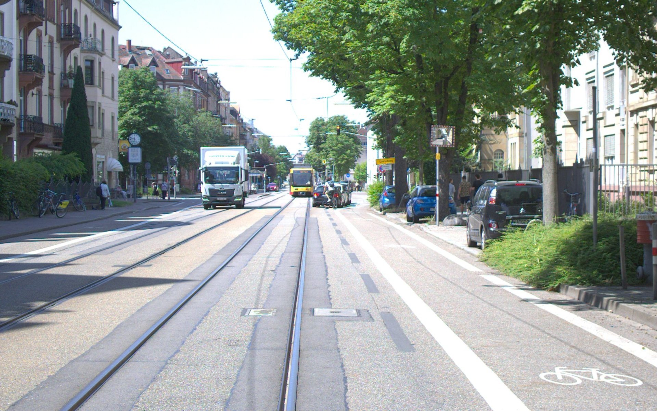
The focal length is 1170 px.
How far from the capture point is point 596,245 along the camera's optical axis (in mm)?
18173

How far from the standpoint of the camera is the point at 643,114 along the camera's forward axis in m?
53.5

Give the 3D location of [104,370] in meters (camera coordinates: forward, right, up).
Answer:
(9.70, -1.84, -1.39)

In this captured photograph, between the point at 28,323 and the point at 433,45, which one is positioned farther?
the point at 433,45

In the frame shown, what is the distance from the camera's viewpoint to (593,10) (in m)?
24.7

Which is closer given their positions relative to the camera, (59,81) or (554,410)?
(554,410)

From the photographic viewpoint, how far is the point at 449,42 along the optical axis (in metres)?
38.2

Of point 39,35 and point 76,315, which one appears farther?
point 39,35

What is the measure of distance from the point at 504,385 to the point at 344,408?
5.15ft

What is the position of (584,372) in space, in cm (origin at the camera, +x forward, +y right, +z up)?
(990, 218, -143)

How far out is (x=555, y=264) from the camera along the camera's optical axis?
19.5 m

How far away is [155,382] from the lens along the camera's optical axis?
9.11m

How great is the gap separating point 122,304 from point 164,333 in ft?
8.66

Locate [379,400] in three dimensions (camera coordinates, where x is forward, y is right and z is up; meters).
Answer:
(8.44, 0.38, -1.42)

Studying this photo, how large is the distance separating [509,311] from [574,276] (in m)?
3.42

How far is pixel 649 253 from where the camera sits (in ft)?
57.7

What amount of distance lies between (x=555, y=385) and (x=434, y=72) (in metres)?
32.1

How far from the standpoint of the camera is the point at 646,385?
30.5 feet

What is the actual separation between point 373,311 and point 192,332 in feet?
9.81

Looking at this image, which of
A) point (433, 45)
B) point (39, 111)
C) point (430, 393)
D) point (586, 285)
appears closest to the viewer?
point (430, 393)

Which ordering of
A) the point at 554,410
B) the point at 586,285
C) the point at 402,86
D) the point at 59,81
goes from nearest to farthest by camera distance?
the point at 554,410, the point at 586,285, the point at 402,86, the point at 59,81

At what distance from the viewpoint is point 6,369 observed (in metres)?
9.61

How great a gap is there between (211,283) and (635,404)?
10026 mm
